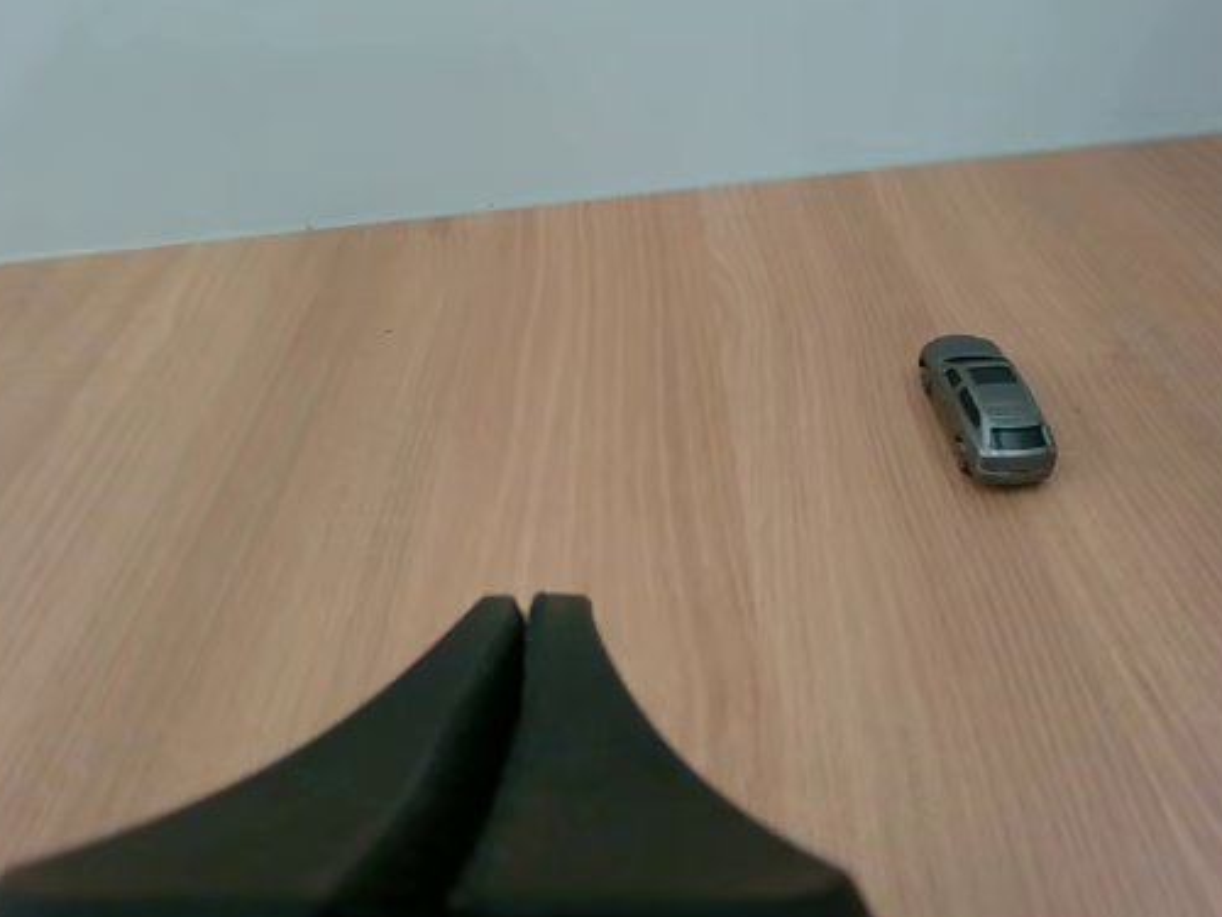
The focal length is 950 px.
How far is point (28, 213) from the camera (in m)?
0.482
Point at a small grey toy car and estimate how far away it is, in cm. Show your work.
Pixel: (1003, 441)
Edges: (947, 429), (1027, 392)
Apparent size = √((1027 - 947)² + (429 - 392)²) = 88 px
Real size ≈ 2.6 cm
Distance = focal length · real size / apparent size = 950 · 2.6 / 88 = 28.1 cm
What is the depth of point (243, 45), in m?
0.432
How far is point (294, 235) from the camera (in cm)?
48.5
